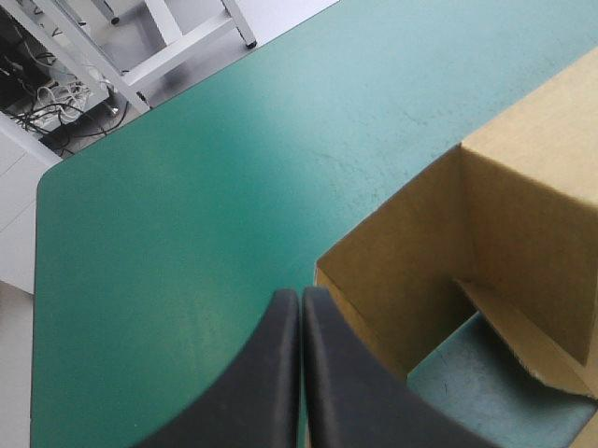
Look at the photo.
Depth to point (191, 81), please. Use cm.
134.7 centimeters.
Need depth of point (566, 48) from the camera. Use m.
0.427 meters.
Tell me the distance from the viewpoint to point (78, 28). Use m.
1.198 meters.
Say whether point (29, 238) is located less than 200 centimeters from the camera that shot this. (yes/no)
Yes.
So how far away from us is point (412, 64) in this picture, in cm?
48.1 centimeters.
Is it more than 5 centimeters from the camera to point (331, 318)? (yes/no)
Yes.
